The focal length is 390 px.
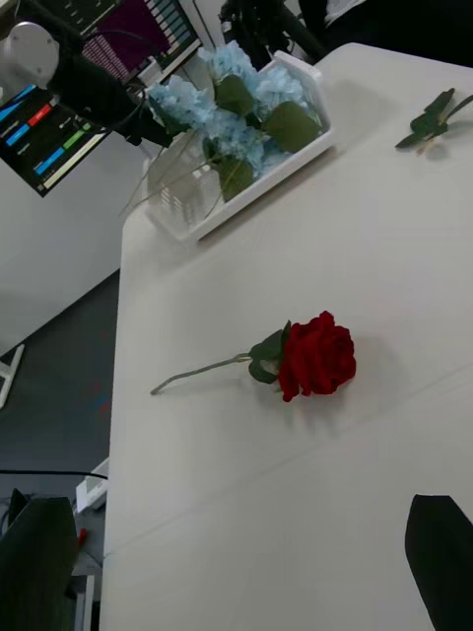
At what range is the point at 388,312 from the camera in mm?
410

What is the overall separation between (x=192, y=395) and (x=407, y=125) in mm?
512

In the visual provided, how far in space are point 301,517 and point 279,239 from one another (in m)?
0.400

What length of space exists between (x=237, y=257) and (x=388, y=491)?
0.426 m

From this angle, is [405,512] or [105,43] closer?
[405,512]

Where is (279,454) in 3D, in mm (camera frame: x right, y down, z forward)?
(48, 137, 386)

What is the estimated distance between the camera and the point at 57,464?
6.119 ft

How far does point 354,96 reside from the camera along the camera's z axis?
737 millimetres

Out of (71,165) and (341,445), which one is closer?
(341,445)

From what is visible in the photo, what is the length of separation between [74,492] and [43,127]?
5.385ft

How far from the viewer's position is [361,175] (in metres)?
0.580

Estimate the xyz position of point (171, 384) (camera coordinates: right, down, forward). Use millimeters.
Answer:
(-84, 95, 550)

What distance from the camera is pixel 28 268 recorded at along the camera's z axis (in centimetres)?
260.3

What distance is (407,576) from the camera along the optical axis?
10.66 inches

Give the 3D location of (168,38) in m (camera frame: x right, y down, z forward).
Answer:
(-0.302, -1.344, 1.853)

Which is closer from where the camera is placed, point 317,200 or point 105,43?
point 317,200

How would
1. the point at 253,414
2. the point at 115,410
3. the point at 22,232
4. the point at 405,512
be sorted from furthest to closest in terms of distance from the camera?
1. the point at 22,232
2. the point at 115,410
3. the point at 253,414
4. the point at 405,512

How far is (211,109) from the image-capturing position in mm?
752

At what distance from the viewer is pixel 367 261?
47.0 cm

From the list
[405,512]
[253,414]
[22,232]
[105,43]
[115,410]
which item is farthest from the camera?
[22,232]

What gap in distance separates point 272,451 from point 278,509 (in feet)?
0.186

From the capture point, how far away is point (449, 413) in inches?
12.46

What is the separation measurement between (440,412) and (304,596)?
7.25 inches
